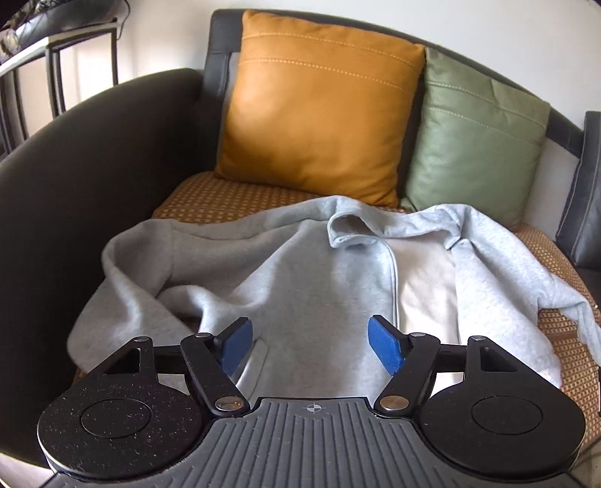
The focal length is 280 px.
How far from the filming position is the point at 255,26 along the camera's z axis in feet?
1.416

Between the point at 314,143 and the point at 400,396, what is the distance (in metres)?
0.534

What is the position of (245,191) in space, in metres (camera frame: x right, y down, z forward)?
(-0.140, -0.134, 0.581)

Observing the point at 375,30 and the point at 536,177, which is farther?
the point at 536,177

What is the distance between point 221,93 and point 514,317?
2.460 ft

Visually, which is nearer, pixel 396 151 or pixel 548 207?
pixel 396 151

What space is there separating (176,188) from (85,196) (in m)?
0.270

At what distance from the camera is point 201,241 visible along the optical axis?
0.353 m

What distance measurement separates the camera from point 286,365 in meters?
0.268

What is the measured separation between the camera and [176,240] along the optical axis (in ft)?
1.066

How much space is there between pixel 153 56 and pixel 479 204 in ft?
3.306

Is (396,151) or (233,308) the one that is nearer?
(233,308)

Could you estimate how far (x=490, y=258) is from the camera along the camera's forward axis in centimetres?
47.4

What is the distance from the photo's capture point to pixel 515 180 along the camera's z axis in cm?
53.8

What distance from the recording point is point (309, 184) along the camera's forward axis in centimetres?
59.1

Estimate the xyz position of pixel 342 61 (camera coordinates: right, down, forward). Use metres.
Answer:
(0.062, -0.371, 0.447)

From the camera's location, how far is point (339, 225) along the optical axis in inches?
18.06

